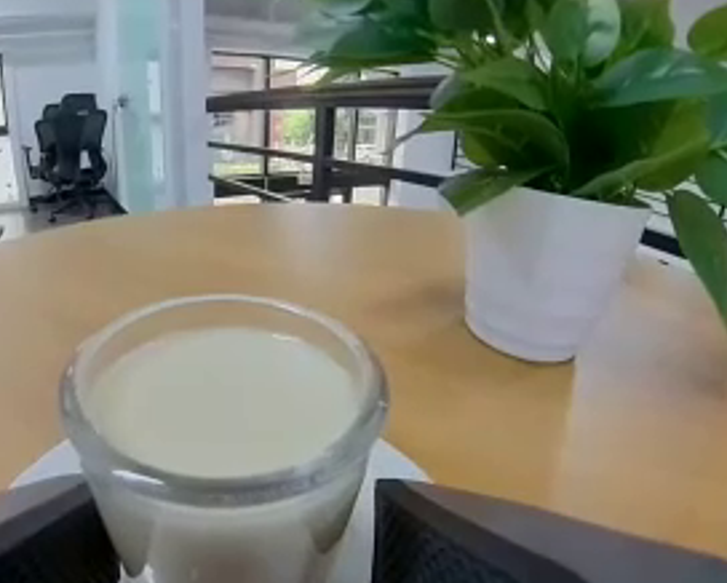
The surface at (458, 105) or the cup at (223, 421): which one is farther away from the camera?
The surface at (458, 105)

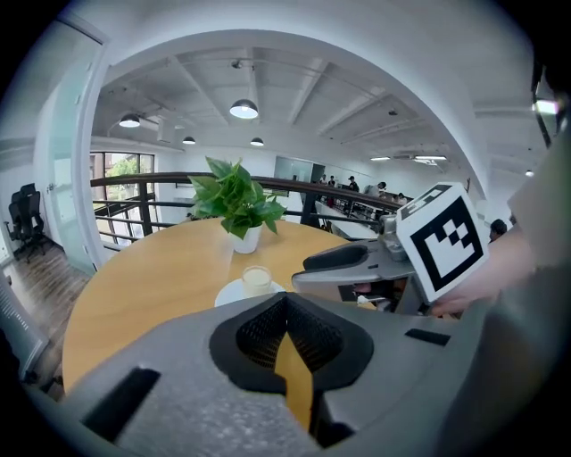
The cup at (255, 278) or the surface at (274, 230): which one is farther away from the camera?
The surface at (274, 230)

